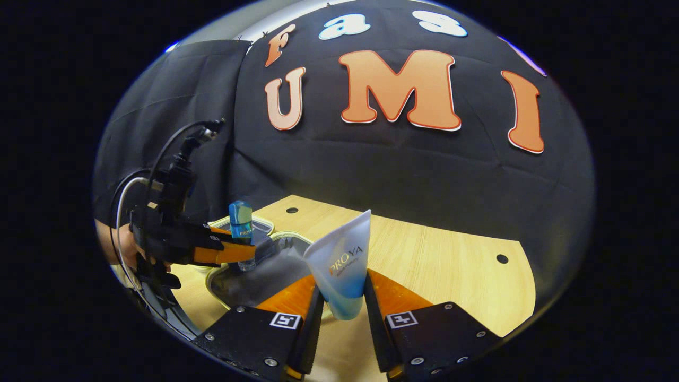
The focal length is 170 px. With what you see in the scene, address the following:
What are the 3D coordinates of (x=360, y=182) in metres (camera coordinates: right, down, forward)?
(0.070, -0.051, 0.615)

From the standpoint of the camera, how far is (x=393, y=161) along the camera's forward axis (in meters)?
0.507

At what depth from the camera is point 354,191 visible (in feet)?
2.130

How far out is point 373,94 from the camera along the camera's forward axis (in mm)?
421

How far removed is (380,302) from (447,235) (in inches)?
21.80

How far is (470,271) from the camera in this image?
1.071 ft

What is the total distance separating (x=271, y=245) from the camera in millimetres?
407

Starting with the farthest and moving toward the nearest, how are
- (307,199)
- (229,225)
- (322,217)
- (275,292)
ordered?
(307,199), (322,217), (229,225), (275,292)

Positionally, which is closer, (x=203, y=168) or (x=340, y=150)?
(x=340, y=150)

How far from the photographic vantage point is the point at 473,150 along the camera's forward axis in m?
0.354

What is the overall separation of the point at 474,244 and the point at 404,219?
0.979ft

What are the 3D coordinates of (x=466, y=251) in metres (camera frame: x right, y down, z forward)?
(0.405, 0.207, 0.410)

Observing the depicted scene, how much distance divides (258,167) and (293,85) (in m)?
0.559

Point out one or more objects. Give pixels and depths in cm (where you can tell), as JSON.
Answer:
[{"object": "bottle", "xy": [241, 223]}, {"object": "open suitcase", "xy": [265, 265], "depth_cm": 37.4}, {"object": "tube", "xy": [341, 262], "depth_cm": 10.0}]

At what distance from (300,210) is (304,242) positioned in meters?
0.315

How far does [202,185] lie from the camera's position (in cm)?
69.2

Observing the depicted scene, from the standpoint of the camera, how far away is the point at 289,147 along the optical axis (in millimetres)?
695

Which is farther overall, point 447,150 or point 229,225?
point 229,225
